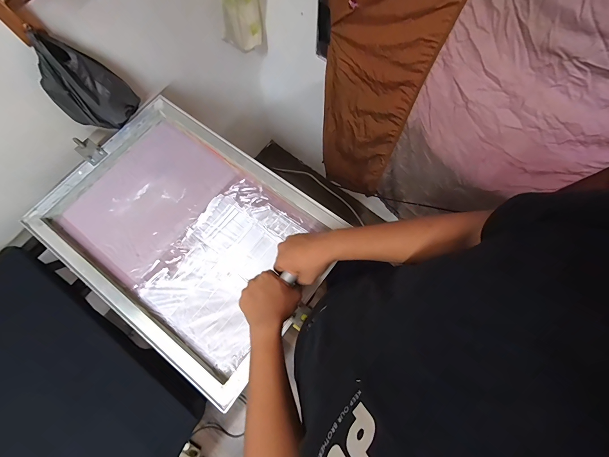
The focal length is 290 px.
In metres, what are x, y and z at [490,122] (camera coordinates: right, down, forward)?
(0.451, -0.255, 0.705)

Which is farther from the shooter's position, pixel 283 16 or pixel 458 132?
pixel 283 16

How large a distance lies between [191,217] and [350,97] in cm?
66.0

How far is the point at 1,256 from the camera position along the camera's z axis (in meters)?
0.689

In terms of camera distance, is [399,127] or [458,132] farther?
[399,127]

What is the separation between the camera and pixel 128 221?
0.727 m

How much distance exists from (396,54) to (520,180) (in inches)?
18.00

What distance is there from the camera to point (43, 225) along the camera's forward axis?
70.8 cm

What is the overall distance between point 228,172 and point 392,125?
21.72 inches

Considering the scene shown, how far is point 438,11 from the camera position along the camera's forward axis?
61.4cm

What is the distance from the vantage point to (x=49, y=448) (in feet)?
2.017

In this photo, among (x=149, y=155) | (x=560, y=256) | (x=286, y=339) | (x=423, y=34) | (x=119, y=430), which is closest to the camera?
(x=560, y=256)

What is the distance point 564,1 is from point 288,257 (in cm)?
61.3

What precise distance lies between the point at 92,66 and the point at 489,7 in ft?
2.770

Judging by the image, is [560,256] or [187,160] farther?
[187,160]

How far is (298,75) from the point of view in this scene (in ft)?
3.653

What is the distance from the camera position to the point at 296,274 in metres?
0.540

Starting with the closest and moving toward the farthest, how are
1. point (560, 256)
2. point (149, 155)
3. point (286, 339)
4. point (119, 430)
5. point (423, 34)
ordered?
1. point (560, 256)
2. point (119, 430)
3. point (423, 34)
4. point (149, 155)
5. point (286, 339)

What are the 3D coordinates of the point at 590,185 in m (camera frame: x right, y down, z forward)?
(0.649, -0.097, 0.657)

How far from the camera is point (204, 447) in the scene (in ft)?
4.226

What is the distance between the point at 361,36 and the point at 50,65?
73.0 centimetres

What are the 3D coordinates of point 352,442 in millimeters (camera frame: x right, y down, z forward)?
(38, 167, 226)

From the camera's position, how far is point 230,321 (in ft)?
2.099
